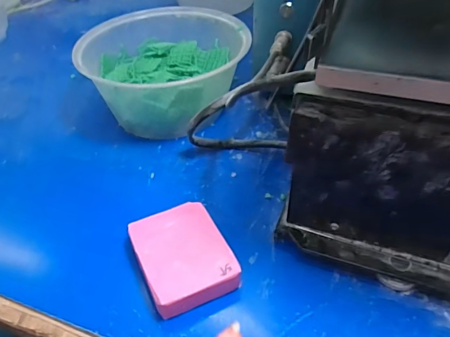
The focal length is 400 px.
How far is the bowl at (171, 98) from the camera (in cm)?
41.4
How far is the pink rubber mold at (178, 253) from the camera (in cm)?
27.5
